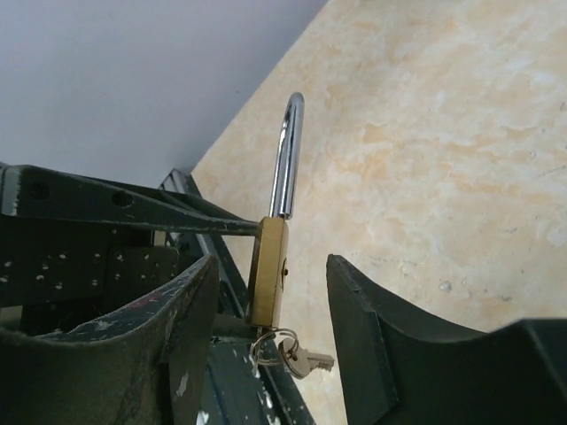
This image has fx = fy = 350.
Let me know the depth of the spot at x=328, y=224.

Maybe 0.393 meters.

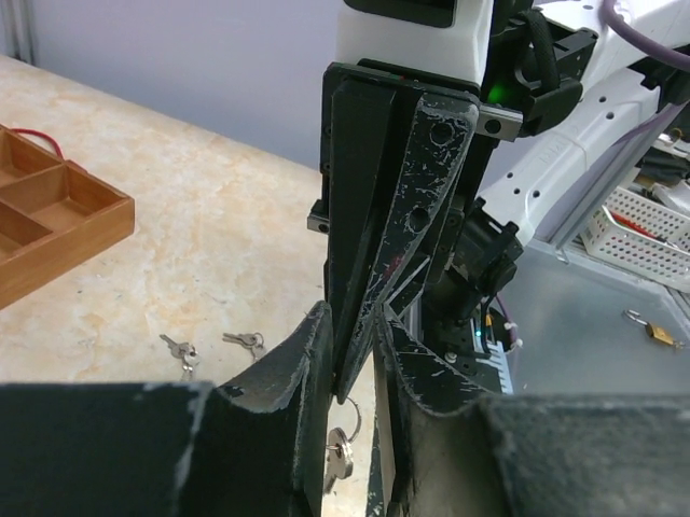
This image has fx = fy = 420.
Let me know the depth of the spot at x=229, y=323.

Maybe 0.427 meters.

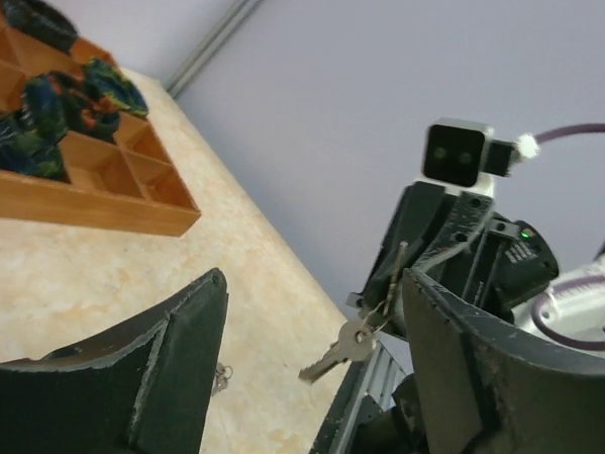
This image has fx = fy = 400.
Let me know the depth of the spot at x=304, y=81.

Maybe 0.818 meters.

